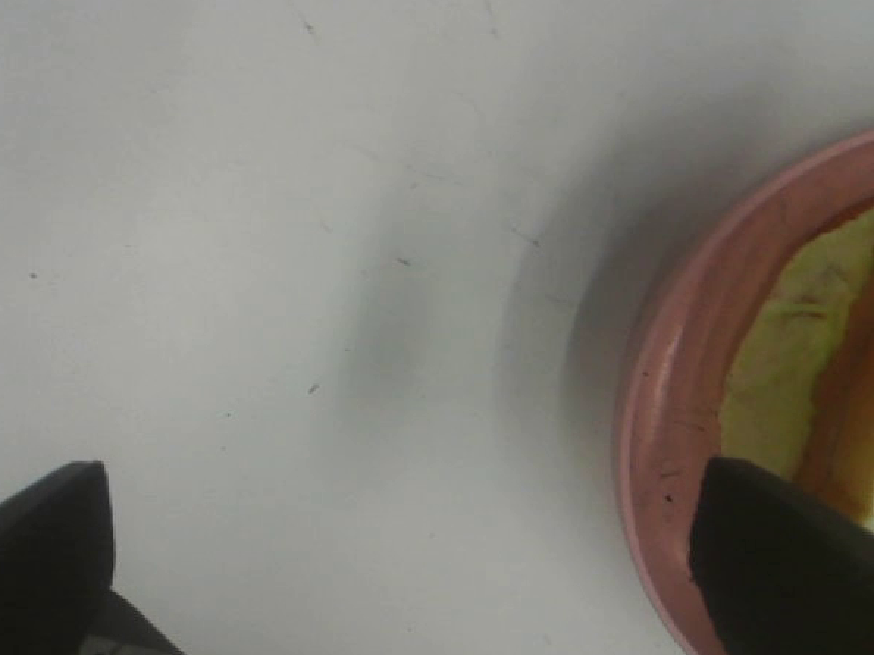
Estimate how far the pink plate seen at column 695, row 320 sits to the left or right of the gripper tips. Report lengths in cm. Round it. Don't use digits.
right: ten centimetres
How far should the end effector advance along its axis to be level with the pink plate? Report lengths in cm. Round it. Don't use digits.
thirteen centimetres
